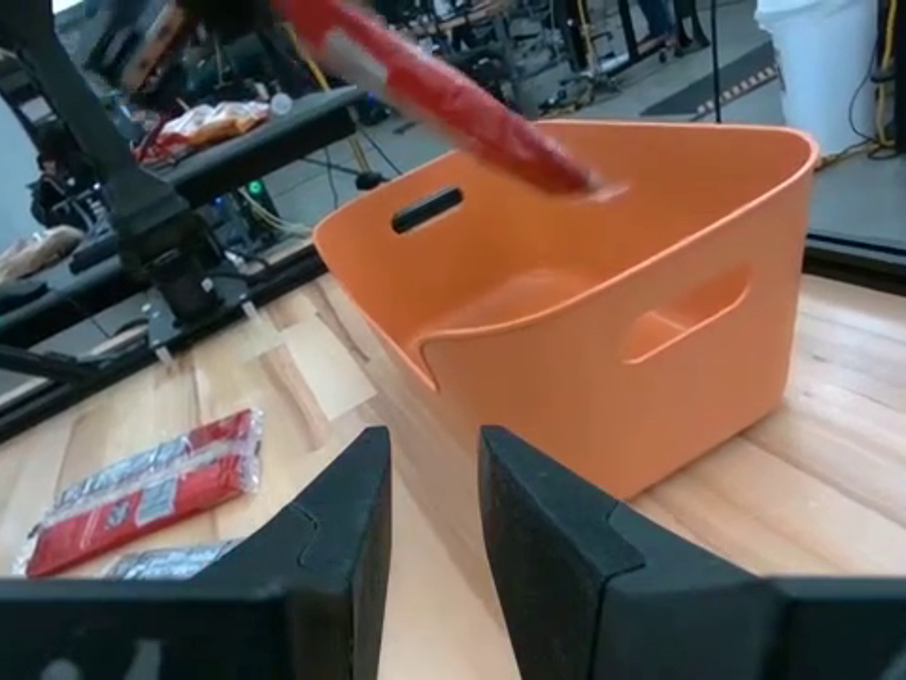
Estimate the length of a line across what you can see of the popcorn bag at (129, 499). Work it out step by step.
Actual size: about 18.2 cm
Endpoints: (29, 543), (260, 444)
Size in the image = sqrt((260 - 29)^2 + (543 - 444)^2) = 251 px
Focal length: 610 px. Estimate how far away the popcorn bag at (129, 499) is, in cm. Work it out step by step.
Distance from the camera = focal length * actual size / size in the image = 610 * 18.2 / 251 = 44.2 cm
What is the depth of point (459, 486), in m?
0.327
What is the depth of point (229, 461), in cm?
41.9
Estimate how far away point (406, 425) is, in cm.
39.3
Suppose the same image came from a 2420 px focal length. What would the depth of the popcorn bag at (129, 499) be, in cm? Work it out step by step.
Distance from the camera = focal length * actual size / size in the image = 2420 * 18.2 / 251 = 175.5 cm
